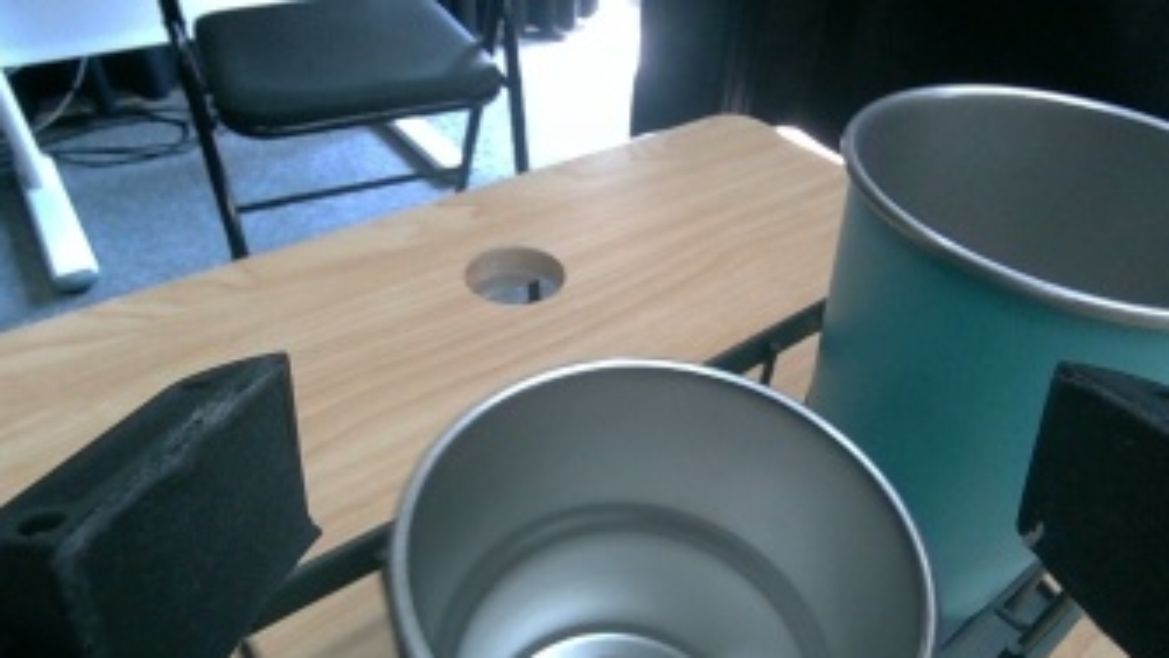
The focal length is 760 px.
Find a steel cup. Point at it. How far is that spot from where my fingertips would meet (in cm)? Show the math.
Where the fingertips would meet: at (656, 415), depth ≈ 11.4 cm
Steel cup: at (663, 582), depth ≈ 15.9 cm
Ahead = object depth - fingertip depth = 15.9 - 11.4 = 4.5 cm
Right of the fingertips ≈ 0.5 cm
Down from the fingertips ≈ 3.8 cm
Total distance = sqrt(ahead^2 + right^2 + down^2) = sqrt(4.5^2 + 0.5^2 + 3.8^2) = 5.9 cm
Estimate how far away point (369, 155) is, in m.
1.686
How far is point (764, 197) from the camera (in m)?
0.454
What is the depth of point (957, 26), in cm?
121.1
